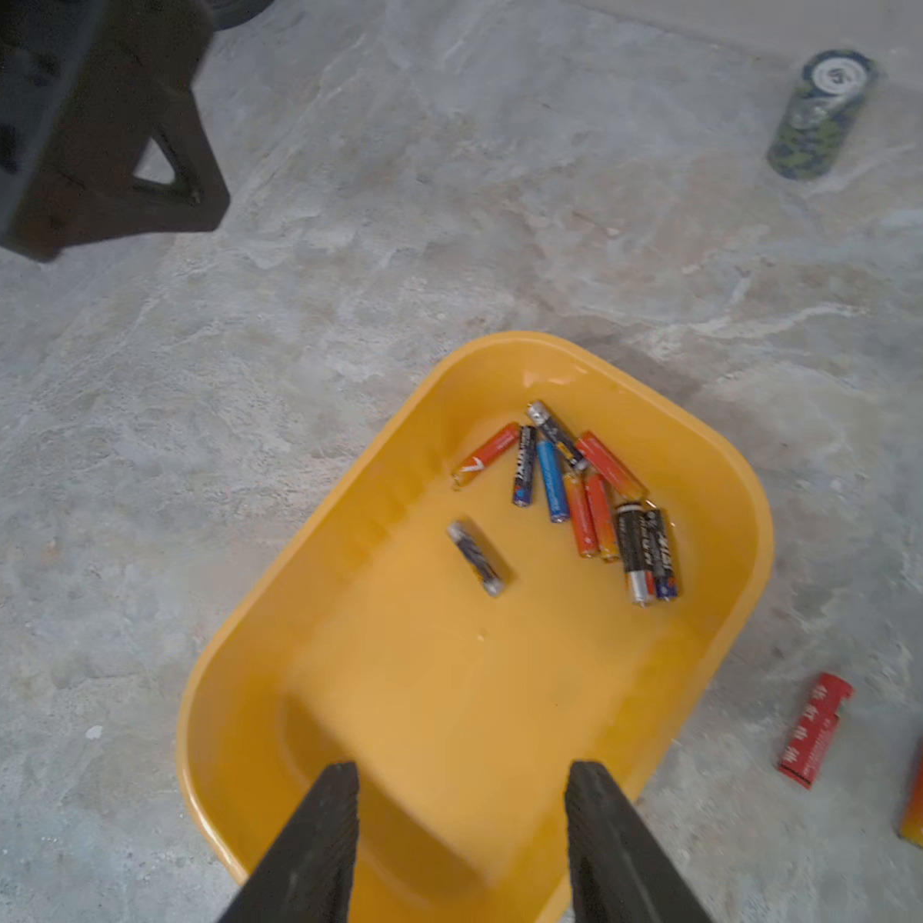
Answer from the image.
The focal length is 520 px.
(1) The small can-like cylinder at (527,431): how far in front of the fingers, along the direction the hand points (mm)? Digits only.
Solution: 211
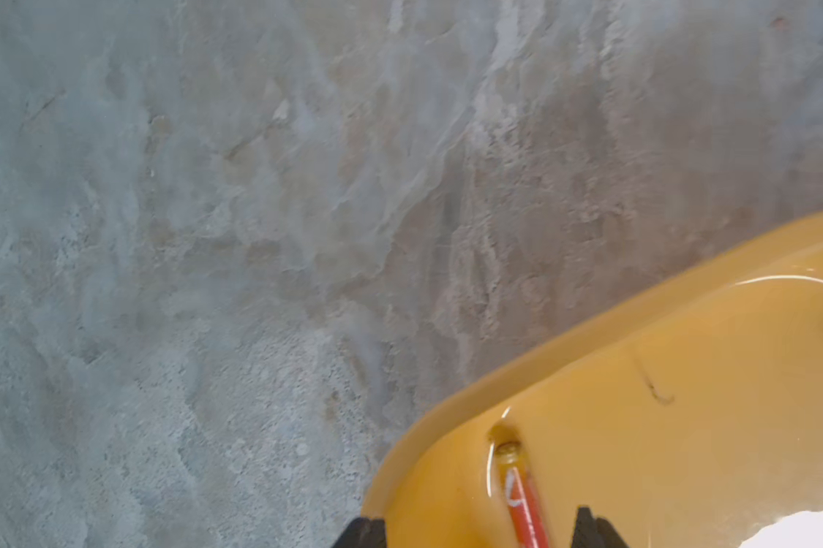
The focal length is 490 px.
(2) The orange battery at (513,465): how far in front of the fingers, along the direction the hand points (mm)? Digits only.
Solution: 50
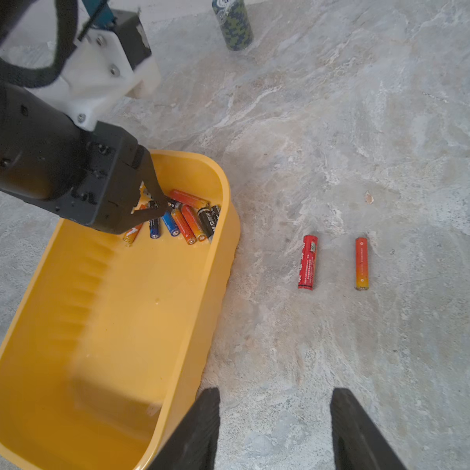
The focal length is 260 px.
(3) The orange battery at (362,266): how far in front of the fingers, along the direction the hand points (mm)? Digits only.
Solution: 138
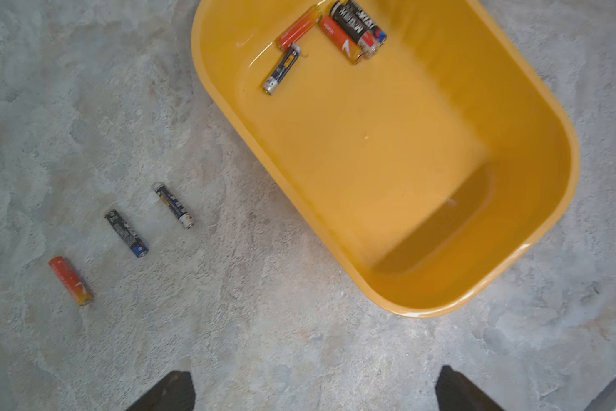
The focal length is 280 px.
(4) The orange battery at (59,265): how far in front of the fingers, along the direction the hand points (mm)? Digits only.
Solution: 125
